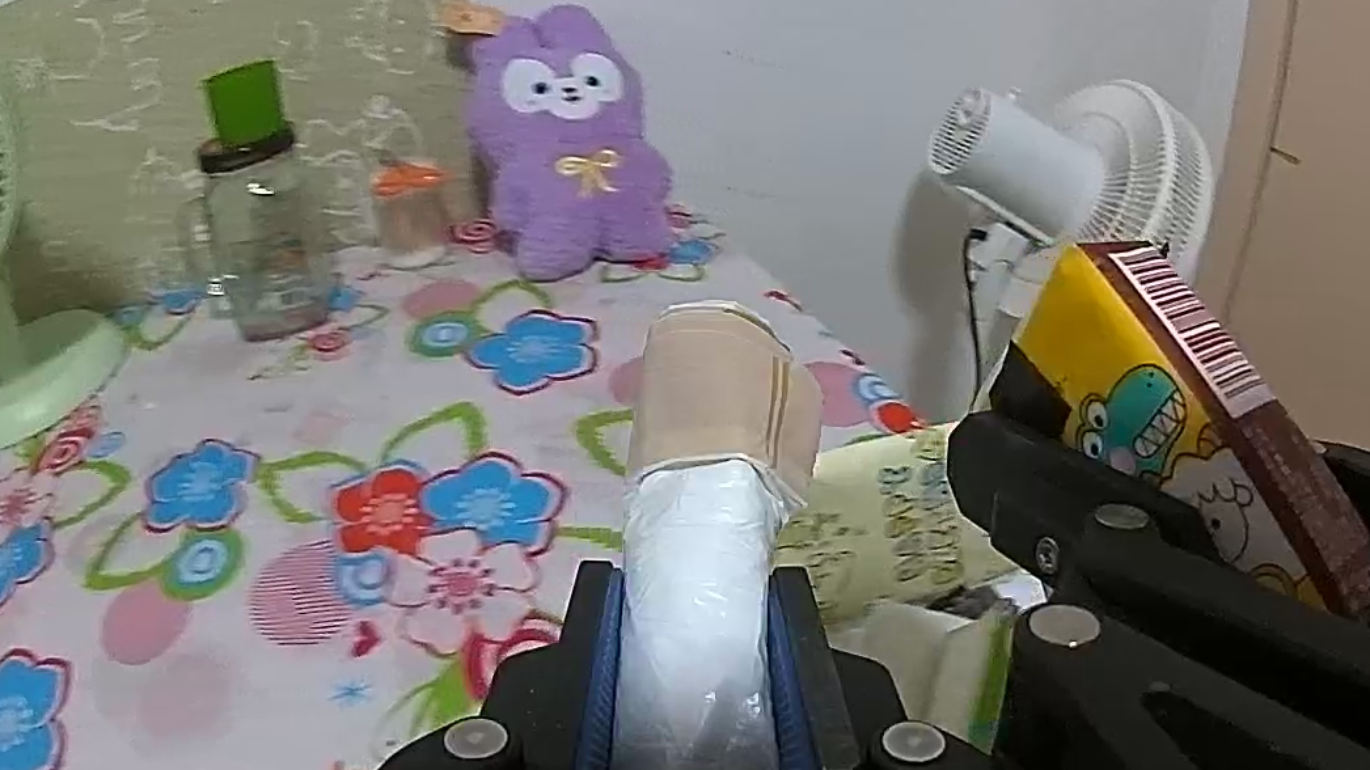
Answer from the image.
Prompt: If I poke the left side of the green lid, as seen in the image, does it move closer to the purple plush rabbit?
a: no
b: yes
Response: b

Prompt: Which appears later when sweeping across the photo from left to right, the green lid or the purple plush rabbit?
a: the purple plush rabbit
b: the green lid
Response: a

